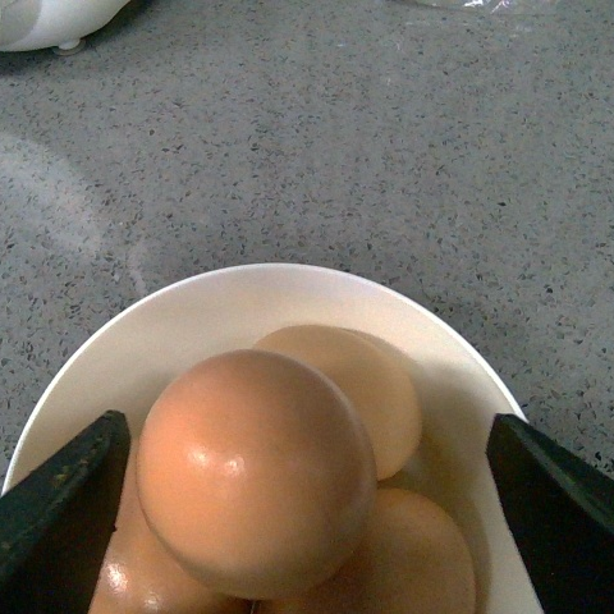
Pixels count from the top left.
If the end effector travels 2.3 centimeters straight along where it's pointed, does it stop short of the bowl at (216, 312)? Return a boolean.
True
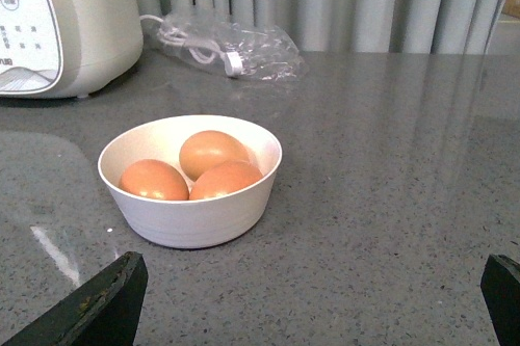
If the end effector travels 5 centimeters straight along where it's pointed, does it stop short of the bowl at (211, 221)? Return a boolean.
True
